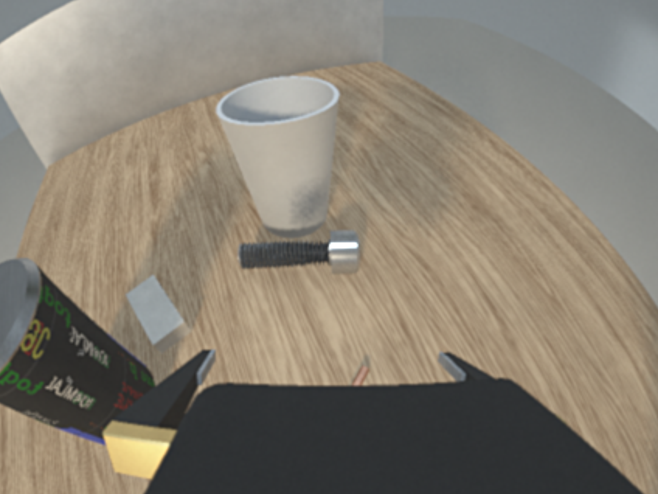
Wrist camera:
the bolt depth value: 22.9 cm
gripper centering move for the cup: 2.0 cm left, then 9.5 cm up
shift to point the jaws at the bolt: 1.2 cm left, then 3.0 cm up
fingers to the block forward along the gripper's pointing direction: 9.5 cm
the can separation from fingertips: 11.7 cm
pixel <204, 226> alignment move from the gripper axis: 9.4 cm left, then 5.0 cm up
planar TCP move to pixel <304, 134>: 0.8 cm left, then 10.4 cm up
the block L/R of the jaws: left
